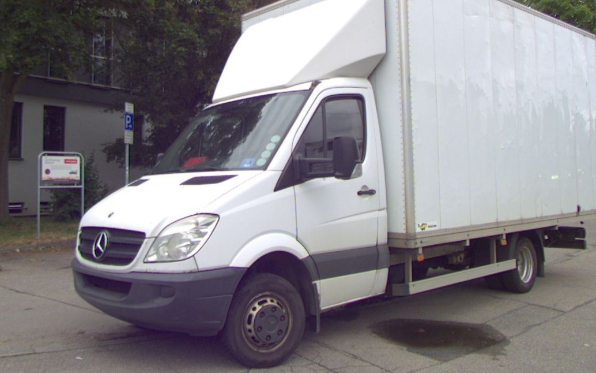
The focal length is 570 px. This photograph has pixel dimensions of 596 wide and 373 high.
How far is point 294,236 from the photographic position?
14.7ft

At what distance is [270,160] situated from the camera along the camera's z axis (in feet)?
14.4

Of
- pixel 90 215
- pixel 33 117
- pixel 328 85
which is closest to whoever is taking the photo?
pixel 90 215

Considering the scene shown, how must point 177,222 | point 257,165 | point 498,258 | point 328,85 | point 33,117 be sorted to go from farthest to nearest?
point 33,117 → point 498,258 → point 328,85 → point 257,165 → point 177,222

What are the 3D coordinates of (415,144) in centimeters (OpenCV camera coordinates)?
(106, -37, 537)

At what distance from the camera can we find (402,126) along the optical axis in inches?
214

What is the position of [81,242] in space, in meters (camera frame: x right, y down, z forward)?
(-1.84, 0.46, 4.72)

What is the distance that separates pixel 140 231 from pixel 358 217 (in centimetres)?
191

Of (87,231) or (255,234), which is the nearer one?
(255,234)

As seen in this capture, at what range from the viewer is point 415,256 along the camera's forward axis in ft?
21.3

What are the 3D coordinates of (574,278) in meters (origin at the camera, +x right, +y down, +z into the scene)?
(3.81, 1.21, 8.48)

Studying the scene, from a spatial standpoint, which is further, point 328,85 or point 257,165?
point 328,85

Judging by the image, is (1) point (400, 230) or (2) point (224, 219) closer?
(2) point (224, 219)

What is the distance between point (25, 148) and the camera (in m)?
17.3

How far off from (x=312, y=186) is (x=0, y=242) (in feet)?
30.3

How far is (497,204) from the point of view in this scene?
6460mm

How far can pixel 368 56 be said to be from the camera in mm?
5321

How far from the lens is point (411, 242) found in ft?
17.6

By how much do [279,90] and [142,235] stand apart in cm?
186

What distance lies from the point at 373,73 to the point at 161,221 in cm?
266

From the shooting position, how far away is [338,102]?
581 cm

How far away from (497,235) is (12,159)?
49.8ft

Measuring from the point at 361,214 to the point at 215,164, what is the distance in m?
1.36
